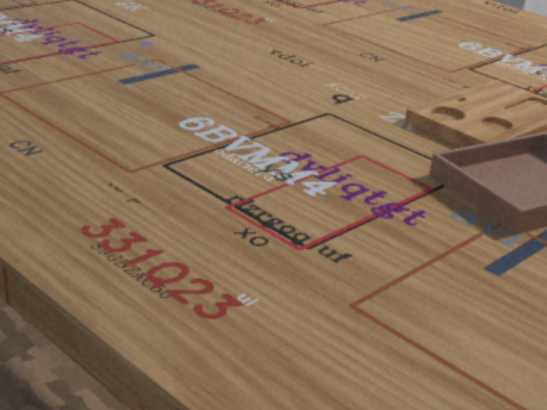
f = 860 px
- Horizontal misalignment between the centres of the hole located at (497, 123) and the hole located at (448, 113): 42 millimeters
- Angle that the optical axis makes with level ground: 28°
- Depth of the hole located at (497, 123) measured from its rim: 5 millimeters
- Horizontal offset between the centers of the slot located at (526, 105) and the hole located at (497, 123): 60 millimeters
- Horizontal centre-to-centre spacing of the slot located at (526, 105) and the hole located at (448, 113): 84 millimeters
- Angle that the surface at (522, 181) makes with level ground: 0°
